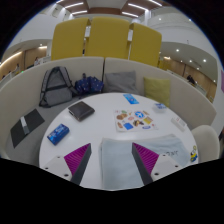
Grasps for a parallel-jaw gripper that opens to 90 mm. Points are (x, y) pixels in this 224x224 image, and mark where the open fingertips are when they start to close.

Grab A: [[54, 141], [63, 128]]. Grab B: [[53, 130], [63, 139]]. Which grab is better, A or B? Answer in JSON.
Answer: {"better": "B", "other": "too_narrow"}

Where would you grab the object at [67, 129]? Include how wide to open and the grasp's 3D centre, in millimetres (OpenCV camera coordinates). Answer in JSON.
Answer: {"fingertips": [[49, 132], [61, 144]], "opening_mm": 89, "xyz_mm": [-226, 105, 279]}

